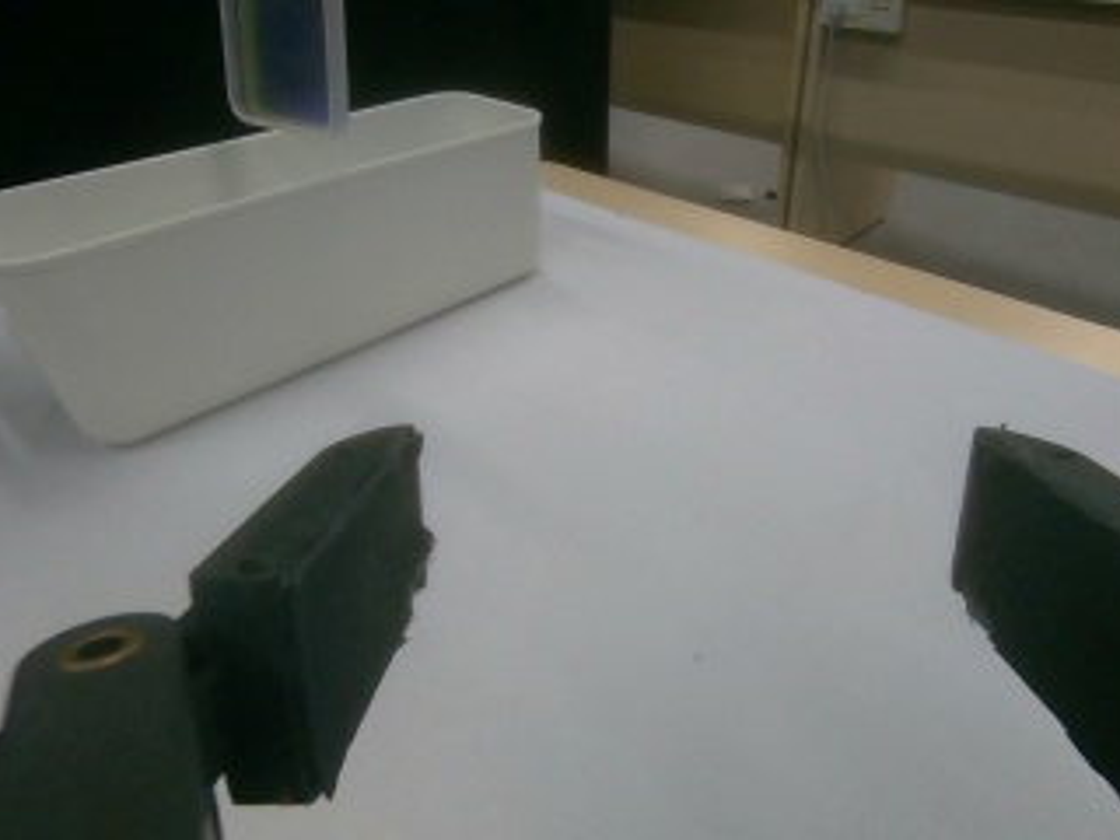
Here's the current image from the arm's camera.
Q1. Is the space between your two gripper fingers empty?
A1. Yes, it's empty

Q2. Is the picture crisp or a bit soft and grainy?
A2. A bit soft and grainy

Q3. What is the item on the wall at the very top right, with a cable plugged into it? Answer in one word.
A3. Outlet

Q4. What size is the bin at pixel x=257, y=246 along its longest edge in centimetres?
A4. 25.9cm

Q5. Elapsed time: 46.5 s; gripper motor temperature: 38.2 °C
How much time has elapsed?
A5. 46.5 s

